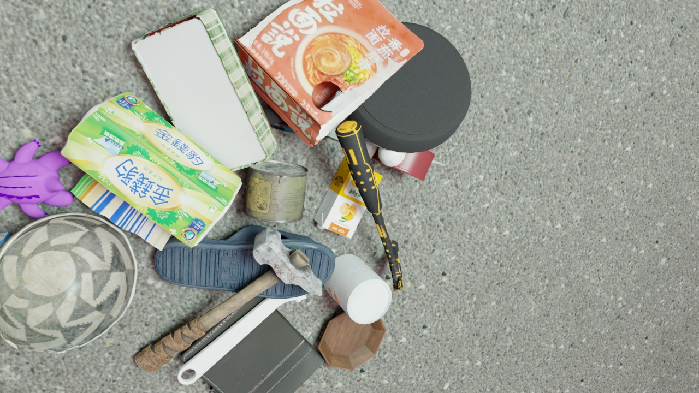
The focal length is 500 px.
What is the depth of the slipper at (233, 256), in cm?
76.5
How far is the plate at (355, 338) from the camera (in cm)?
91.4
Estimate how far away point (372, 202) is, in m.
0.748
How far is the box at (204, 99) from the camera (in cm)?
66.2
